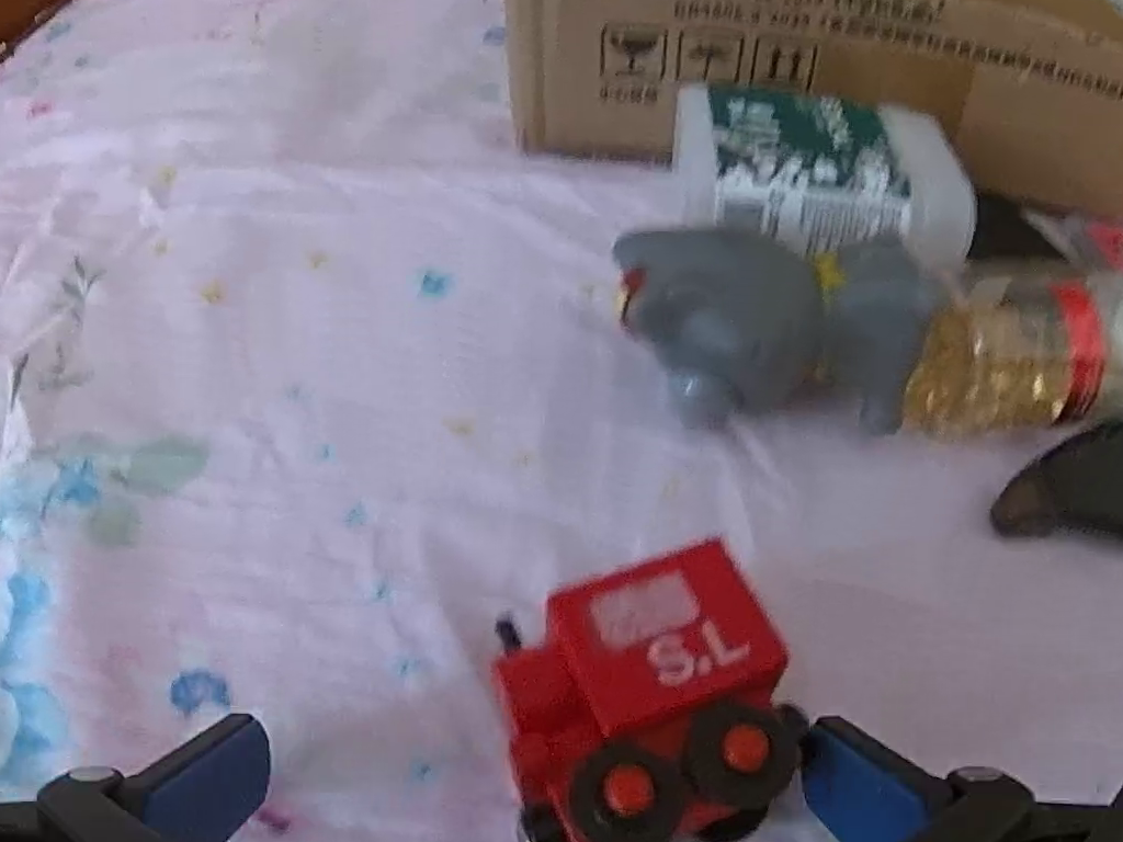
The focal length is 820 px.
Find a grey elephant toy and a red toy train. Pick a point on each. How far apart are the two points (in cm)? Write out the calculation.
Grey elephant toy: at (738, 315), depth ≈ 16.3 cm
Red toy train: at (646, 730), depth ≈ 12.3 cm
Offset in the image plane ≈ 8.0 cm
Depth offset = 16.3 − 12.3 = 4.0 cm
Distance = √(offset in the image plane² + depth offset²) = √(8.0² + 4.0²) = 8.9 cm
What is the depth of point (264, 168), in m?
0.251
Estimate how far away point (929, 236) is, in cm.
19.1
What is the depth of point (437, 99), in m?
0.279
